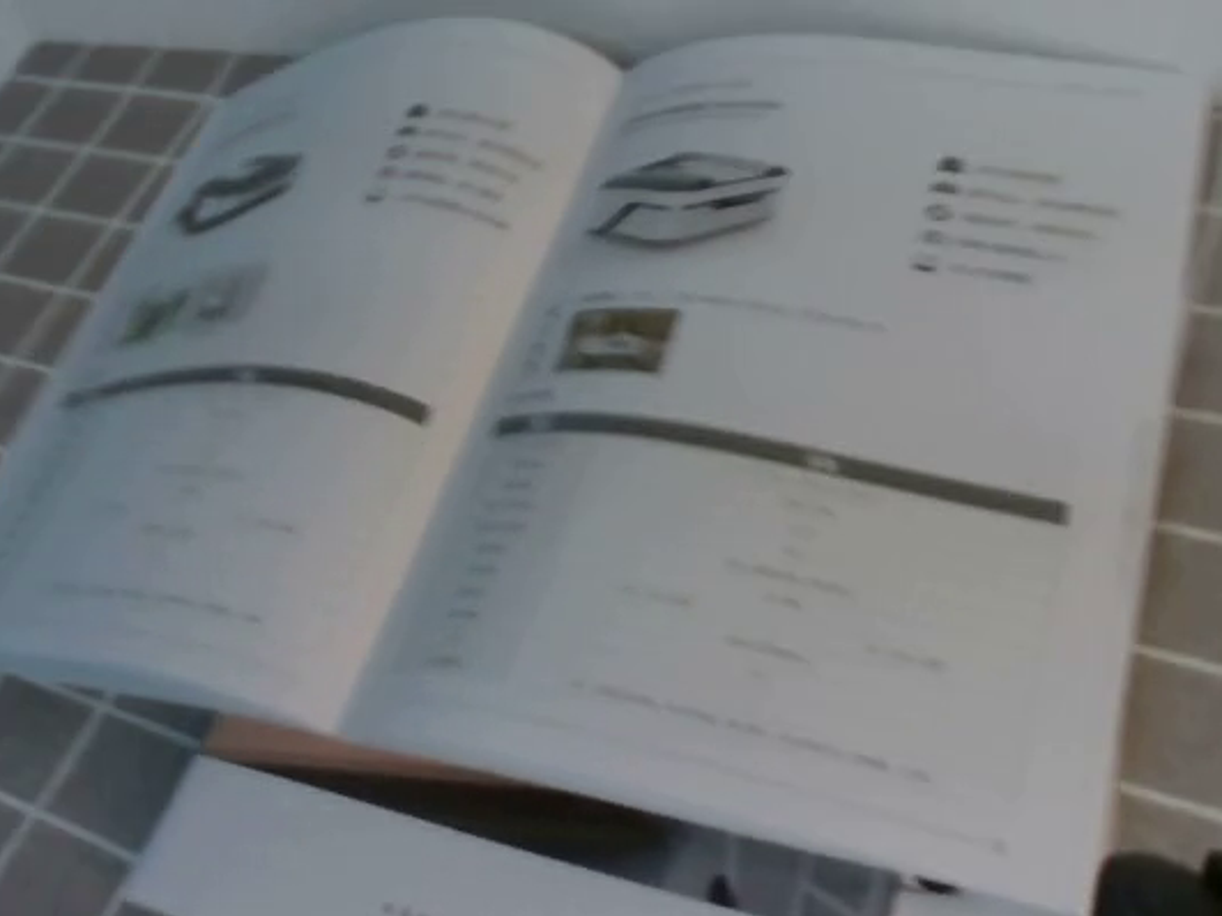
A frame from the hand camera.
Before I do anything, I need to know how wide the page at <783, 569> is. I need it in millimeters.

205

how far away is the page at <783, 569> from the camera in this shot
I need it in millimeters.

391

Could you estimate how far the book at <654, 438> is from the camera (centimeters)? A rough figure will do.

42

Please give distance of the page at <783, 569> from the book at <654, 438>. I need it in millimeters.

62

